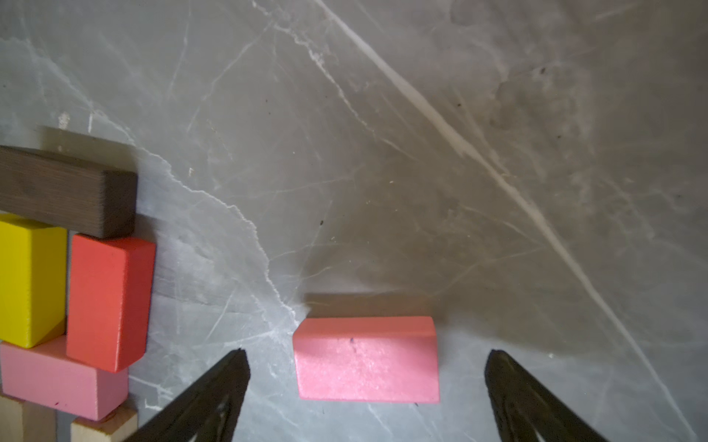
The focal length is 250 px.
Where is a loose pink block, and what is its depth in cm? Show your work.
Pixel: (365, 361)
Edge pixels: (294, 359), (438, 359)
Apparent size = 438 − 294 = 144 px
Physical size ≈ 6.0 cm
Distance from the camera = focal length × physical size / apparent size = 250 × 6.0 / 144 = 10.4 cm
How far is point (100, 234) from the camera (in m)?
0.114
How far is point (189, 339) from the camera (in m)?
0.131
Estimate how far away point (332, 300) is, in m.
0.119
